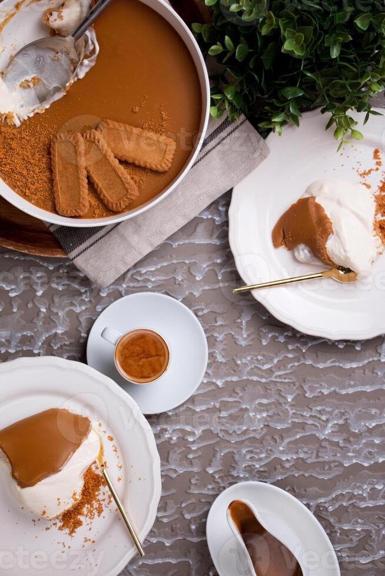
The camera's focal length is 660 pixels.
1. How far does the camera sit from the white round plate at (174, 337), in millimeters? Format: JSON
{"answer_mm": 647}
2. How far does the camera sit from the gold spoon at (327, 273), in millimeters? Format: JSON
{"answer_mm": 645}
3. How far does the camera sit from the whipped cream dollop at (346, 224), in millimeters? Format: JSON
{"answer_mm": 632}
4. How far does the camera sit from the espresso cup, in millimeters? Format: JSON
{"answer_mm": 637}
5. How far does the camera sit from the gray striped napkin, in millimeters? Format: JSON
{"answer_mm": 633}
